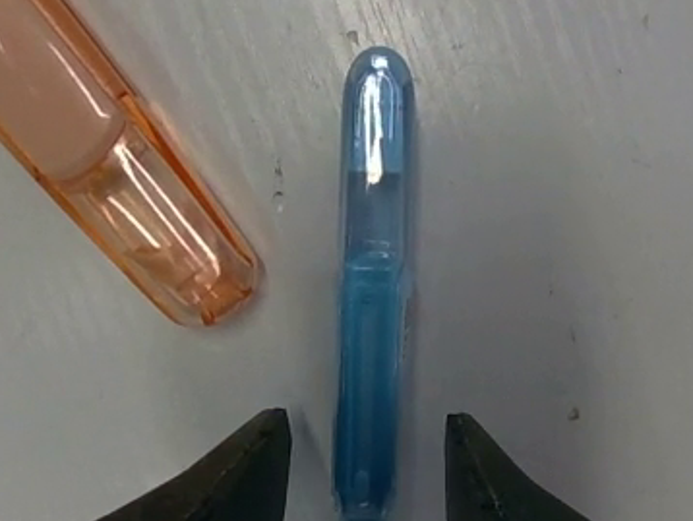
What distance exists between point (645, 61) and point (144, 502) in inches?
4.62

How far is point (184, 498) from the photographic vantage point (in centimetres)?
9.7

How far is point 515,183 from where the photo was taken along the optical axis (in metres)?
0.148

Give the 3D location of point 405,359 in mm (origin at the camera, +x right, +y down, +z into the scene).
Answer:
(12, 20, 154)

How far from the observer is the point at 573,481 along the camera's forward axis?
15.5 cm

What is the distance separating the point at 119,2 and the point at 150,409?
0.263 feet

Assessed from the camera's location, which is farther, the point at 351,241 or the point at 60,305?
the point at 60,305

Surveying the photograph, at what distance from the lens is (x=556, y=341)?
0.151 meters

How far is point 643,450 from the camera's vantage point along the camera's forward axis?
15.3cm

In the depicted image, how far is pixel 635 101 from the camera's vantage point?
0.475ft

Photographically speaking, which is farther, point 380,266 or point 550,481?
point 550,481

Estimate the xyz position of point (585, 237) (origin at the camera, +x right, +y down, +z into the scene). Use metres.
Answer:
(0.047, -0.005, 0.149)

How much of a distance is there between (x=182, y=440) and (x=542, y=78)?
0.338ft

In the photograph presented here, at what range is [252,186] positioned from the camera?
0.152 m

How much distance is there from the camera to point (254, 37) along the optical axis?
14.9cm

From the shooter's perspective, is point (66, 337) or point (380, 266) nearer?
point (380, 266)

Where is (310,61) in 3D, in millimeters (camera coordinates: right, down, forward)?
(-7, -37, 149)

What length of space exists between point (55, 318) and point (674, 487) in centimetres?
13.4

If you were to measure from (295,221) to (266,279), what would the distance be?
13mm

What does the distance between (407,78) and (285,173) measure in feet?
0.101

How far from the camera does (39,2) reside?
5.56 inches
